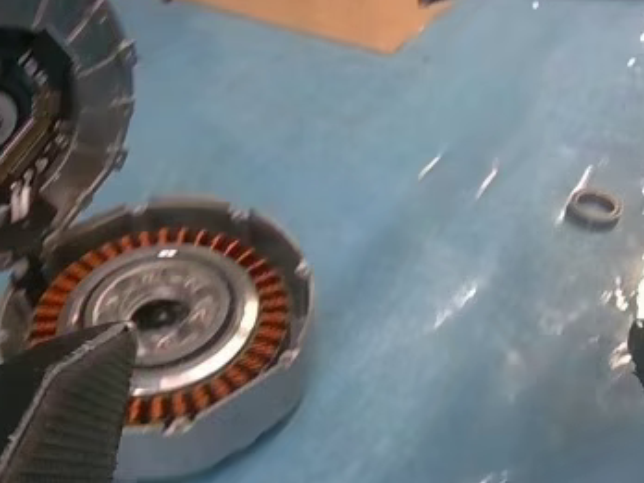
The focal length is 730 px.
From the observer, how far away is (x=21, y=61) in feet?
0.654

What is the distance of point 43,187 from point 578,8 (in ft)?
1.074

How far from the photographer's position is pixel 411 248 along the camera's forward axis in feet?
0.909

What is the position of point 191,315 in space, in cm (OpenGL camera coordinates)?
(-3.9, -2.3, -22.0)

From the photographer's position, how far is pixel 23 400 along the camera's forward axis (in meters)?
0.073

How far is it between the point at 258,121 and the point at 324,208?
73 millimetres

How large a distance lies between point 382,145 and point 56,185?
15.2 cm

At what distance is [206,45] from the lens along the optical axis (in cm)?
40.2

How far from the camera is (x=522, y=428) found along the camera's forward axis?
0.706ft

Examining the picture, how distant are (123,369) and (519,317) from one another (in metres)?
0.178

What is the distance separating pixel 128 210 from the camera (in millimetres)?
249

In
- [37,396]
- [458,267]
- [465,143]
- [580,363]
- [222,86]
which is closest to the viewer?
[37,396]

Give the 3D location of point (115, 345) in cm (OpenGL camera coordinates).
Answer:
(-2.7, -1.4, -9.5)

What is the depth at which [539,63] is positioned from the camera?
38.0 centimetres

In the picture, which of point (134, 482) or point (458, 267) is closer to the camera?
point (134, 482)

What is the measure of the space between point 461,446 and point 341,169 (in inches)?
5.61

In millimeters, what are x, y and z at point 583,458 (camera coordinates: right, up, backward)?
(75, -62, -207)

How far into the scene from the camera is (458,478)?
0.666 ft

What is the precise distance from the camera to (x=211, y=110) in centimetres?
35.5

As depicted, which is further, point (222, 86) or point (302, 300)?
point (222, 86)

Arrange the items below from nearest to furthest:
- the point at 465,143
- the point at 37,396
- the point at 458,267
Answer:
the point at 37,396 → the point at 458,267 → the point at 465,143

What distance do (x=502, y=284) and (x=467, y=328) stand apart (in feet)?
0.086

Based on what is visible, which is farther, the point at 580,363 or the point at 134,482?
the point at 580,363
